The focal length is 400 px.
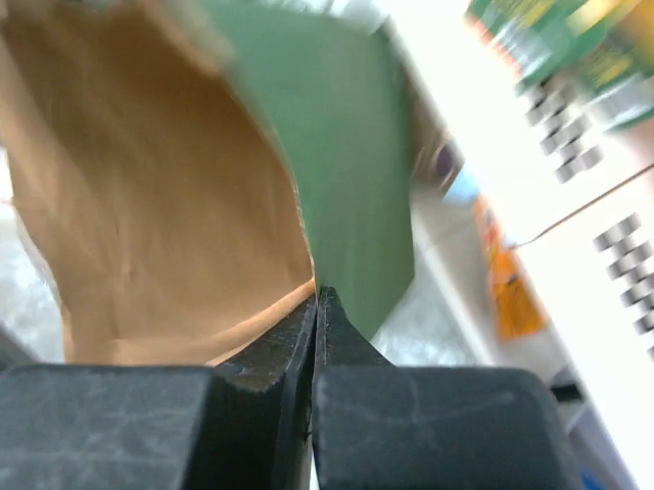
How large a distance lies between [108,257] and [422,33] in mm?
248

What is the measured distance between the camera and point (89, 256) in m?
0.181

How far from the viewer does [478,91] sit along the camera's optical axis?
28.7 cm

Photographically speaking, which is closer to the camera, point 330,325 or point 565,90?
point 330,325

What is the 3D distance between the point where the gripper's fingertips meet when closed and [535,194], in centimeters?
21.8

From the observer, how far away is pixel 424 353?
51.4 centimetres

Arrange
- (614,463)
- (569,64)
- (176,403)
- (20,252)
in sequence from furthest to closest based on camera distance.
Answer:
(614,463) → (20,252) → (569,64) → (176,403)

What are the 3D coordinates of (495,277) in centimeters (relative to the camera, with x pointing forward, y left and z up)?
(45.9, -18.4, -4.0)

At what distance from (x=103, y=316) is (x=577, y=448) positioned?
2.107ft

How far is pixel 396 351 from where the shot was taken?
50.8 cm

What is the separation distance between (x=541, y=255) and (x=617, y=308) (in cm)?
7.5

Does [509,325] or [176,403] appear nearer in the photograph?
[176,403]

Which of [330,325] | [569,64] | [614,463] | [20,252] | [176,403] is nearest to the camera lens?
[176,403]

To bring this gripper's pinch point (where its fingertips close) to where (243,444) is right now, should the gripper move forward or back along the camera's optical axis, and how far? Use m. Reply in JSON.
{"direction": "back", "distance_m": 0.104}

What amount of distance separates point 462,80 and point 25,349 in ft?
1.692

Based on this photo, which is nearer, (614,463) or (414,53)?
(414,53)

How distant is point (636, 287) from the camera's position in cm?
30.6

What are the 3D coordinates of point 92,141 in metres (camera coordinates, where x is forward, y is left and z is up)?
(0.198, 0.120, 0.050)

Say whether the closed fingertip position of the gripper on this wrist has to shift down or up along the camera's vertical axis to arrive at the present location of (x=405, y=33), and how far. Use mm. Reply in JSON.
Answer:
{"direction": "up", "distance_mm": 172}

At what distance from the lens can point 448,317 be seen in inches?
20.46

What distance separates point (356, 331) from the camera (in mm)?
97

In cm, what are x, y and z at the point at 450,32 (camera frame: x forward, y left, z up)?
(28.4, -8.2, 15.0)

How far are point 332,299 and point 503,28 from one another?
0.797 feet

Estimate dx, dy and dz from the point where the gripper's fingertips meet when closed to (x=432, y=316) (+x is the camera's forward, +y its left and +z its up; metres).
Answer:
(0.368, -0.131, -0.077)

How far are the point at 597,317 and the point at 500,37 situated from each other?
8.59 inches

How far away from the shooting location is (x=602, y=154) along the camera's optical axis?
30.3 cm

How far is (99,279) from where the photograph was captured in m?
0.181
